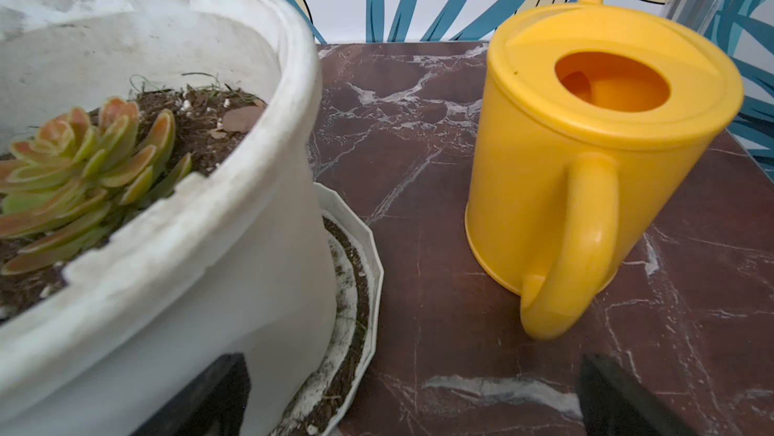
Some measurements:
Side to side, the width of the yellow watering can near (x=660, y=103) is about 3.3 inches.
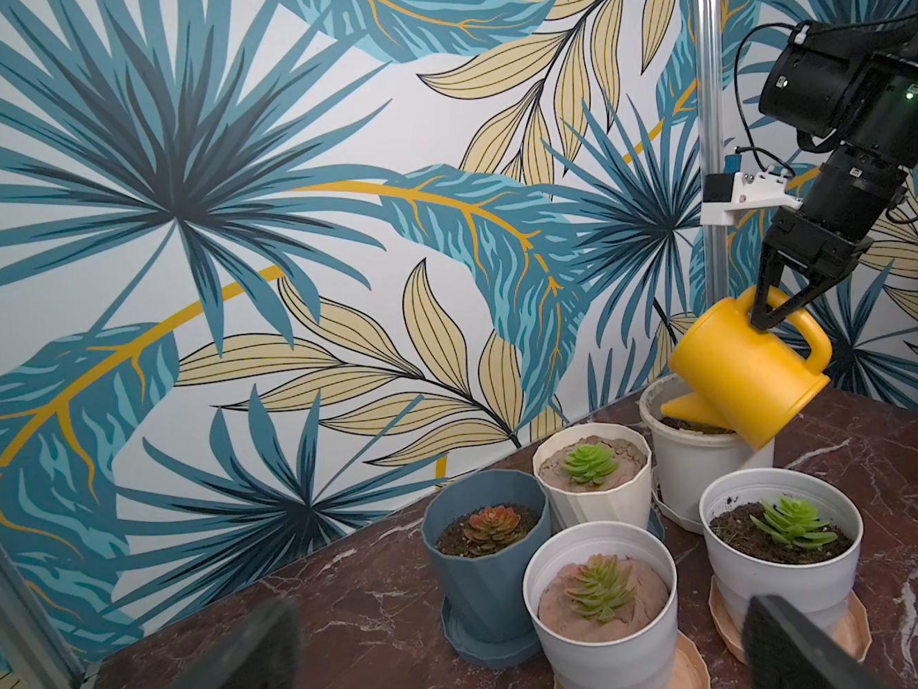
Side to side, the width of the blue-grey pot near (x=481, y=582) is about 4.5 inches.
